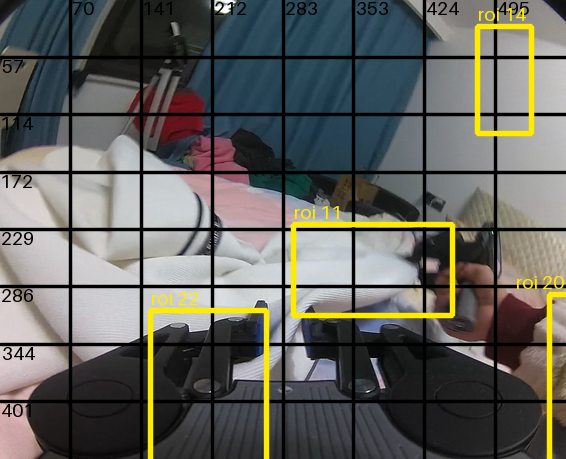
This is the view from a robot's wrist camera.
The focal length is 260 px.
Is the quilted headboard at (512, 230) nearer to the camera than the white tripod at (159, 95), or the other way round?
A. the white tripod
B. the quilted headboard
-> A. the white tripod
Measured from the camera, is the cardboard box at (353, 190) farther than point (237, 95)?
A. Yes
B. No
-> A. Yes
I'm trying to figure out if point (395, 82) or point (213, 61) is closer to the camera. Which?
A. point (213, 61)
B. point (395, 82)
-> A. point (213, 61)
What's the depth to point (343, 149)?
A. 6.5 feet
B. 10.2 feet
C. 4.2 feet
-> A. 6.5 feet
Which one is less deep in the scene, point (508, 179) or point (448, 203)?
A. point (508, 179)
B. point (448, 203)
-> A. point (508, 179)
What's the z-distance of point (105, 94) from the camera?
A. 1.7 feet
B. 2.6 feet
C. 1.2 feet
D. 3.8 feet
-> D. 3.8 feet
